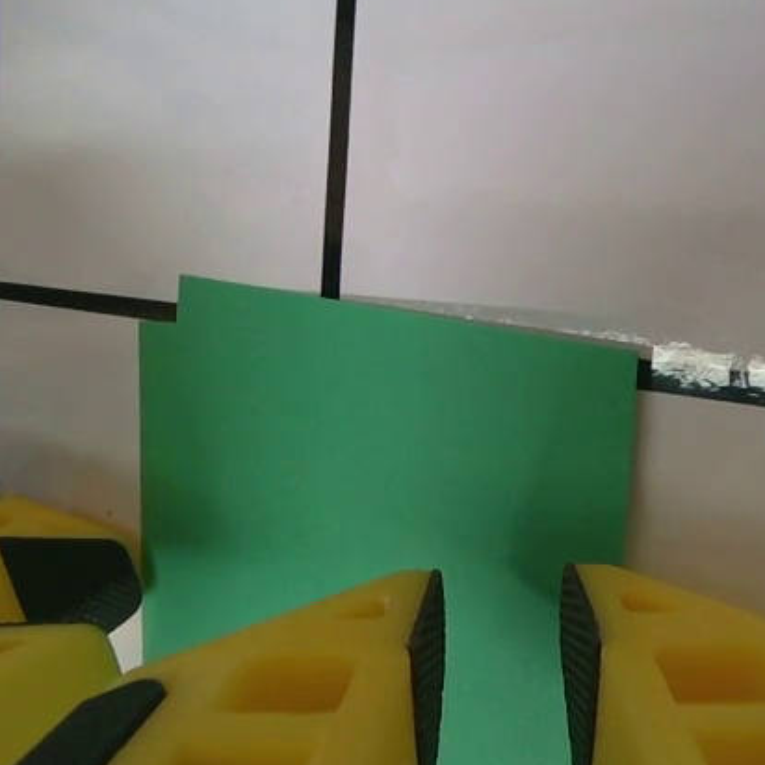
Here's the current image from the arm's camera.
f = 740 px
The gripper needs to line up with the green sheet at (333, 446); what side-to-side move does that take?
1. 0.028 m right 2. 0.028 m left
2

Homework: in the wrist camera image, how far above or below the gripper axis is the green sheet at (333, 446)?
0.002 m up

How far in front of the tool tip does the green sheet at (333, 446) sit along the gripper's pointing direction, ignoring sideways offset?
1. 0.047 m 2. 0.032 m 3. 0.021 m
2

